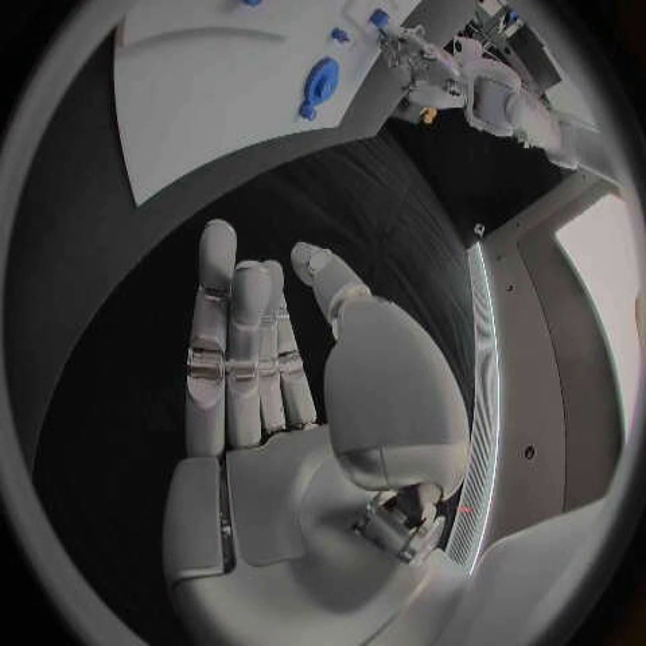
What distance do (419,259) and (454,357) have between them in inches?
25.95

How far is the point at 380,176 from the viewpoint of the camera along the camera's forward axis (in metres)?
1.24

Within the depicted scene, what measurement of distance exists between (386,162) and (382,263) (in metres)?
1.03

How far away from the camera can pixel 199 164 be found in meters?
0.14

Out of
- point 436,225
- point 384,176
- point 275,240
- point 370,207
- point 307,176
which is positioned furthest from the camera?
point 436,225

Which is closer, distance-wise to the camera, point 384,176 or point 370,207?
point 370,207

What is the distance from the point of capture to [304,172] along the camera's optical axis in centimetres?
79.5

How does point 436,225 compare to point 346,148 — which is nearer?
point 346,148

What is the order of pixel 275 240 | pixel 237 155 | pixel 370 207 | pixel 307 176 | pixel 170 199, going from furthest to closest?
1. pixel 370 207
2. pixel 307 176
3. pixel 275 240
4. pixel 237 155
5. pixel 170 199

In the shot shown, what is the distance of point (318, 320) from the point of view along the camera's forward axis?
0.63 meters

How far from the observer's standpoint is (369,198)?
1036 millimetres

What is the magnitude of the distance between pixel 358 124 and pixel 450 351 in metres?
1.30

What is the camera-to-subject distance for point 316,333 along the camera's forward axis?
2.036 ft

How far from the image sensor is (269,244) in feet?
1.99

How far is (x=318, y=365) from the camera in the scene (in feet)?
1.95

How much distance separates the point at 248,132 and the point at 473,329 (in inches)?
89.30

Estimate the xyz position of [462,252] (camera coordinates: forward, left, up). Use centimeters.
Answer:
(208.2, -210.9, 81.7)

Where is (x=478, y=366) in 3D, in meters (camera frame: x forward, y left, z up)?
(1.319, -1.543, -0.345)

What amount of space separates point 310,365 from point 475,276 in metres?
2.65

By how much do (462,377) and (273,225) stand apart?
1557mm

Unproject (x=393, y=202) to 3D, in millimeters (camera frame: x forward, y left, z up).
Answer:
(1214, -583, 738)

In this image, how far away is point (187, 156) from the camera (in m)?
0.12

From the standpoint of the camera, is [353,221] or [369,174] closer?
[353,221]
